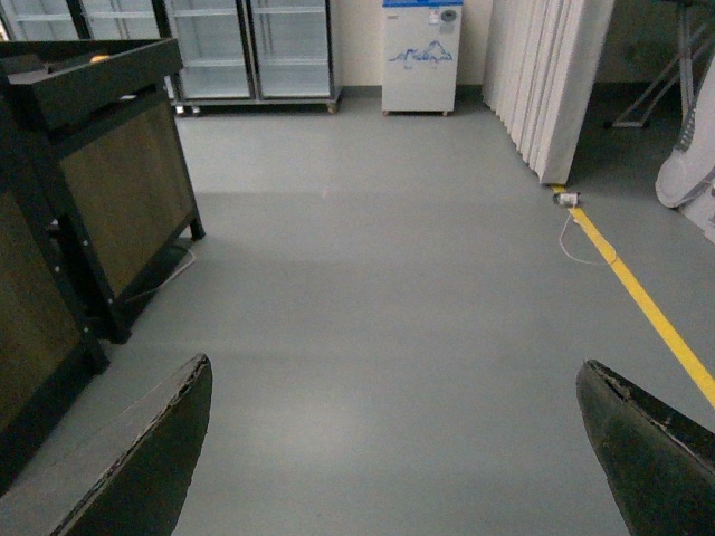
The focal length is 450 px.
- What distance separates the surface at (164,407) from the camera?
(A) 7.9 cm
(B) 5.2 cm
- (A)
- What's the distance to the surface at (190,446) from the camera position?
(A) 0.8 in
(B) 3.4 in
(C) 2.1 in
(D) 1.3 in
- (B)
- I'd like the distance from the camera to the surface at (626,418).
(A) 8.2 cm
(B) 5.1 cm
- (A)
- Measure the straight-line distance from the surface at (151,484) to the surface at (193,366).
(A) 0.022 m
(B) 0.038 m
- (A)
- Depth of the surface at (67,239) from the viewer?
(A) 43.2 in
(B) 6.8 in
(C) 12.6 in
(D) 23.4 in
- (A)
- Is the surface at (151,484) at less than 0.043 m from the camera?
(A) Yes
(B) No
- (B)
